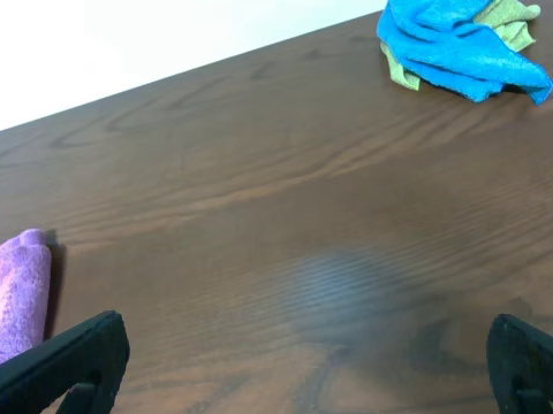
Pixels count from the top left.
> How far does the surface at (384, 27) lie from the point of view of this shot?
about 0.50 metres
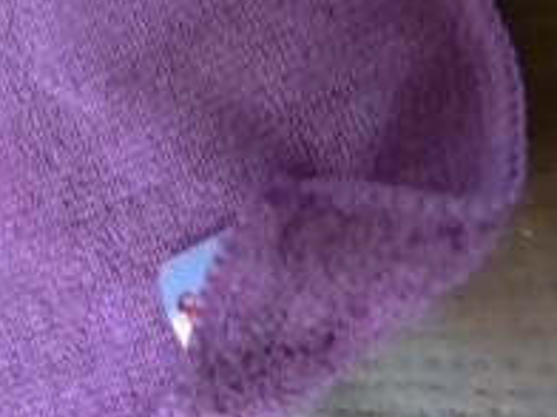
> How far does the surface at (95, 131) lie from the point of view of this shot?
about 0.15 metres
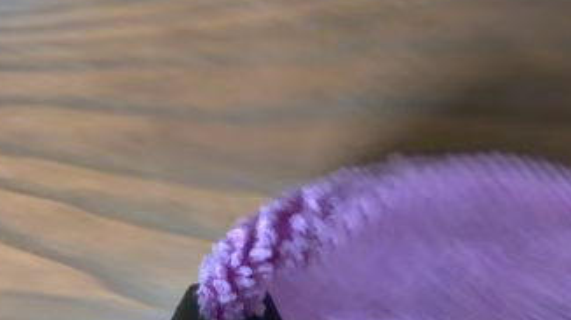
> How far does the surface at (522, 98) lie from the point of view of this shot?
about 0.13 metres
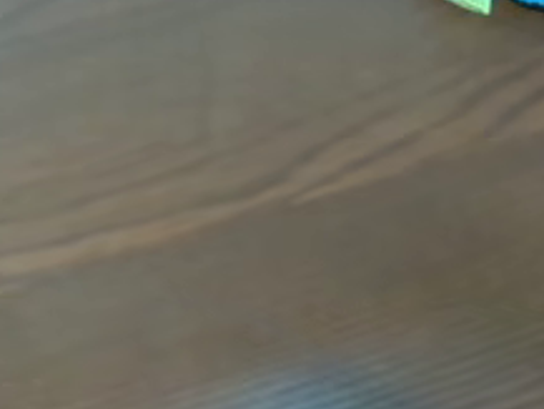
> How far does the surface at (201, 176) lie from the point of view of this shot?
about 0.43 metres
